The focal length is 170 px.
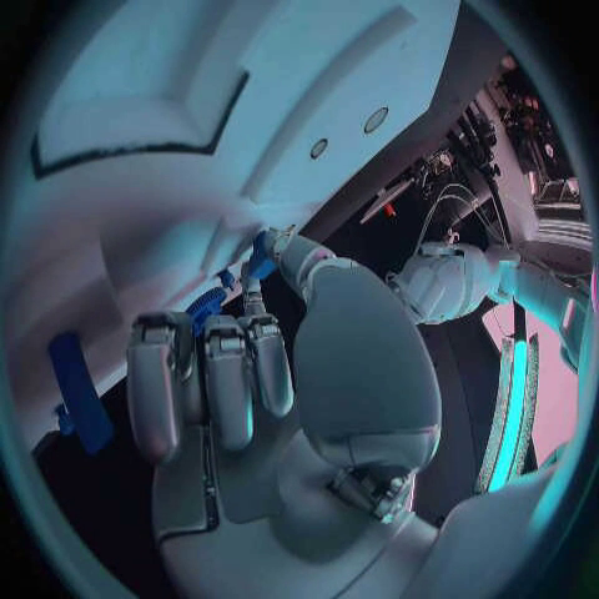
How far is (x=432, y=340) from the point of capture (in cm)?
184.8

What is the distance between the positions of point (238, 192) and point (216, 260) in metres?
0.046

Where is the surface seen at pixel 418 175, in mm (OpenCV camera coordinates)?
(1011, -817, 1015)

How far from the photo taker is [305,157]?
0.266 feet

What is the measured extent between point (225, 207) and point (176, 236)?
0.098ft

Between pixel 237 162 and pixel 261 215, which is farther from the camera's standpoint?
pixel 261 215

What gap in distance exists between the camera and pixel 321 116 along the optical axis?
0.059 metres

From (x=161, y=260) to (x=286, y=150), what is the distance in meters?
0.081

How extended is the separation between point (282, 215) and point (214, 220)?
6.6cm

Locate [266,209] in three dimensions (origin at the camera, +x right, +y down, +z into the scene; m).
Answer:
(-0.021, -0.052, 0.114)

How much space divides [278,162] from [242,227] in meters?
0.046

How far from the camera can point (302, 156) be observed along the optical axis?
0.258ft

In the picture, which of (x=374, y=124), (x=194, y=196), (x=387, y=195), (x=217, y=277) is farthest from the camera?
(x=387, y=195)

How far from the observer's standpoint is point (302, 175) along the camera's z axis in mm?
98

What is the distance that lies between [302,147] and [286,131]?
1.3 cm

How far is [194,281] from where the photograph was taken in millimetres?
130

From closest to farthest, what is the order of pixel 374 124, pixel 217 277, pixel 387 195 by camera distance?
pixel 374 124
pixel 217 277
pixel 387 195

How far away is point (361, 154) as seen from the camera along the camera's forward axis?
12.4cm

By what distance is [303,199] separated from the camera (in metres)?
0.136

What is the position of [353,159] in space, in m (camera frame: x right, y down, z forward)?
(0.052, -0.100, 0.125)

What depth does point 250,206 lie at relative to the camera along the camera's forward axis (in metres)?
0.100

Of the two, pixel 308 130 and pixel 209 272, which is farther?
pixel 209 272

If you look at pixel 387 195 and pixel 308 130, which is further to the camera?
pixel 387 195
